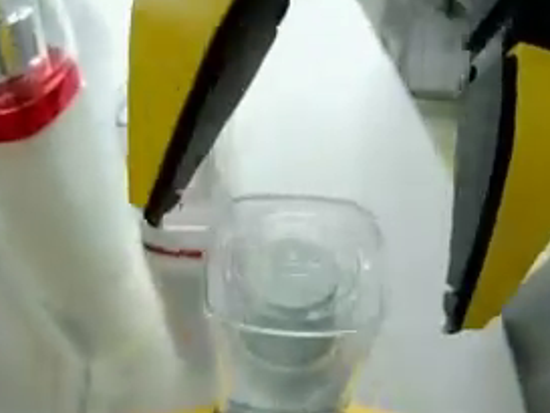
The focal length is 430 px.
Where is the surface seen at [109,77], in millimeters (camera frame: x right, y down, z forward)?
(-167, -133, 401)

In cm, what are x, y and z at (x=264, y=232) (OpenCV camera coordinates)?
(-0.2, 0.4, 6.8)

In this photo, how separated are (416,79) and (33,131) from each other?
87.28 inches

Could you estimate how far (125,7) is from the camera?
624 mm

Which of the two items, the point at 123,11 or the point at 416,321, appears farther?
the point at 123,11

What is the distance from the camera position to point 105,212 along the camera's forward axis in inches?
5.41

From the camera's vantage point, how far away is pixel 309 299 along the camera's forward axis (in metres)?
0.064

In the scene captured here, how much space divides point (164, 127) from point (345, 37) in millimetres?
487

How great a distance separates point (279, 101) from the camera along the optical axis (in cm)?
35.8

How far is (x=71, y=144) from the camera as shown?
0.355ft

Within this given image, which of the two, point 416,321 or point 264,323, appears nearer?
point 264,323

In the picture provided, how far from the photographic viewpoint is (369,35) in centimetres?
50.8

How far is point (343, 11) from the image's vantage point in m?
0.596

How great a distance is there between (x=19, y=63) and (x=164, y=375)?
5.42 inches

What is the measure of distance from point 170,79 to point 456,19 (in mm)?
2218

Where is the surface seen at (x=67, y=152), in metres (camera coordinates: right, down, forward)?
(-0.056, -0.015, 0.106)

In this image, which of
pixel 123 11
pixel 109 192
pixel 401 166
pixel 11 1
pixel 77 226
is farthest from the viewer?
pixel 123 11

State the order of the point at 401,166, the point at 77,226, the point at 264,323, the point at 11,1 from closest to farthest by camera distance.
the point at 264,323, the point at 11,1, the point at 77,226, the point at 401,166

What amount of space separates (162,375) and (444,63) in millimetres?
2214

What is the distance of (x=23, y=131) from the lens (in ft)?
0.304

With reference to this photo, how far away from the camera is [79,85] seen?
0.377 ft

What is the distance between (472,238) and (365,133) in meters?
0.268

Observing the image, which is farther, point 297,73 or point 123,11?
point 123,11
